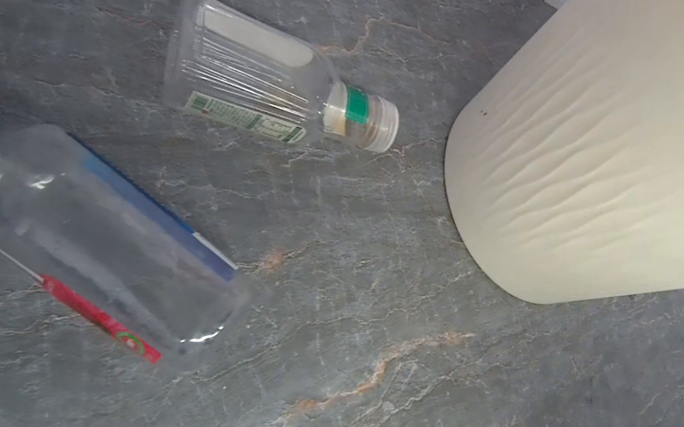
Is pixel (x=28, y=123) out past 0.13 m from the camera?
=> Yes.
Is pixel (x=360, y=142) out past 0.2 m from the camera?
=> Yes.
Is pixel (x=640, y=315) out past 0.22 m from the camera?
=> Yes.
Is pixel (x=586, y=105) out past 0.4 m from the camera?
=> No.
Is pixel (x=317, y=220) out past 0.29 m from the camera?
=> Yes.
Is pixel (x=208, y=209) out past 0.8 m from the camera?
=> No.
